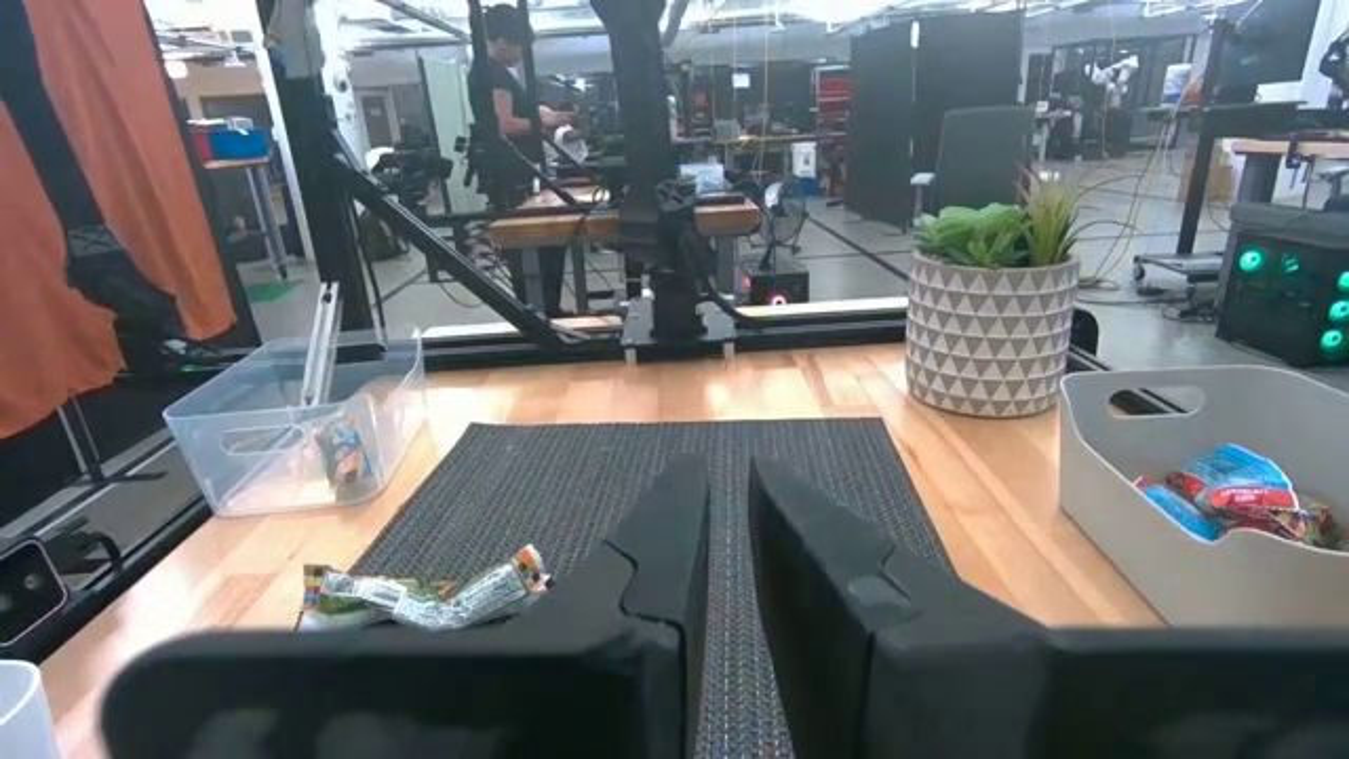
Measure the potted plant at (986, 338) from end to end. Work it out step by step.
Physical size ≈ 17.2 cm
Opposite edges: (977, 414), (1003, 204)
Size in pixels = √((1003 − 977)² + (414 − 204)²) = 212 px
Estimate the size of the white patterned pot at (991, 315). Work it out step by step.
Physical size ≈ 12.0 cm
Opposite edges: (988, 416), (993, 271)
Size in pixels = √((993 − 988)² + (416 − 271)²) = 145 px
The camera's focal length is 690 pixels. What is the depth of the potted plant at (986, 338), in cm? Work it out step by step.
Distance from the camera = focal length × physical size ÷ size in pixels = 690 × 17.2 ÷ 212 = 56.0 cm
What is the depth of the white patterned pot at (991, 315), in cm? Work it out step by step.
Distance from the camera = focal length × physical size ÷ size in pixels = 690 × 12.0 ÷ 145 = 57.1 cm
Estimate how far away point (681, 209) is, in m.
0.710
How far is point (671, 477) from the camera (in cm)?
9.2
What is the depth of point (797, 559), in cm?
8.0
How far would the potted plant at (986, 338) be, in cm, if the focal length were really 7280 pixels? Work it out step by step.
Distance from the camera = focal length × physical size ÷ size in pixels = 7280 × 17.2 ÷ 212 = 590.6 cm
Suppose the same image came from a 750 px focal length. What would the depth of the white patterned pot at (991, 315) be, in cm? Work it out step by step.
Distance from the camera = focal length × physical size ÷ size in pixels = 750 × 12.0 ÷ 145 = 62.1 cm
